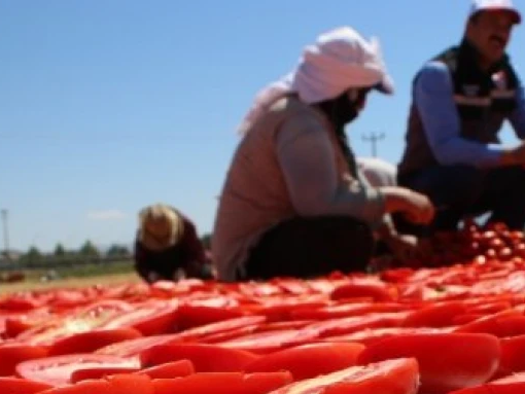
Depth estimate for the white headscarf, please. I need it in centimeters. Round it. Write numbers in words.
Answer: three hundred ninety-four centimetres
